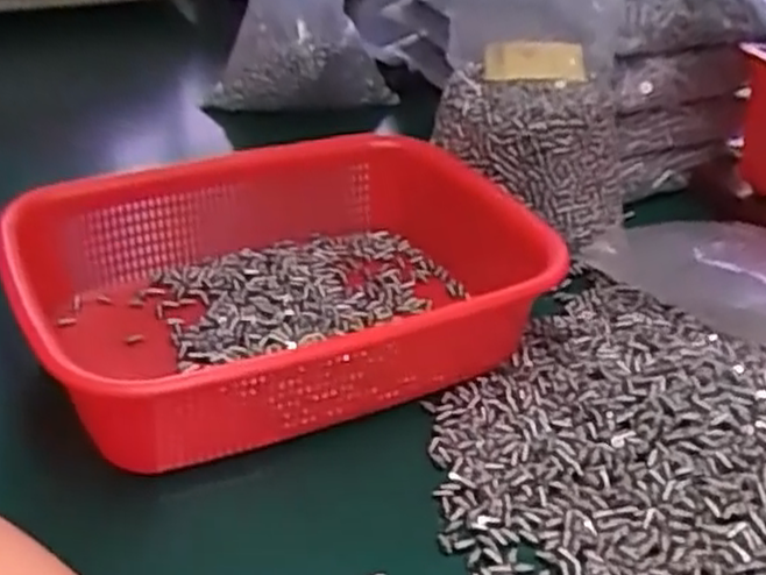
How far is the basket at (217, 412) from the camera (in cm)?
51.4
